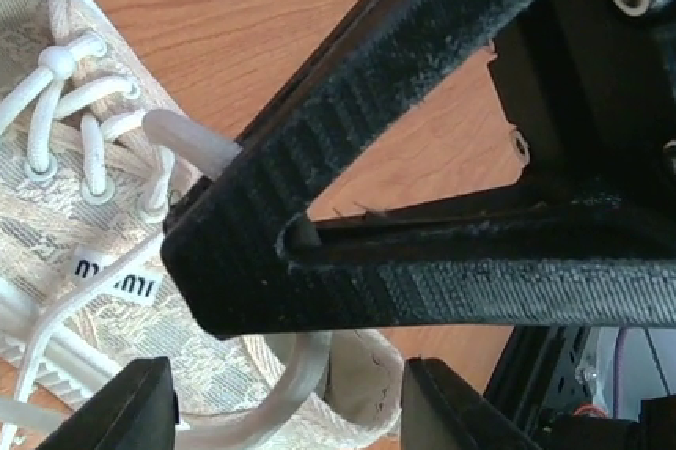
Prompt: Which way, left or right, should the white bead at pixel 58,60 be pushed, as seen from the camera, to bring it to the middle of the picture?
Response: right

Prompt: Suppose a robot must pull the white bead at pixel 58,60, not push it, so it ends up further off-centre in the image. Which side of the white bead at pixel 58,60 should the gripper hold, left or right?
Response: left

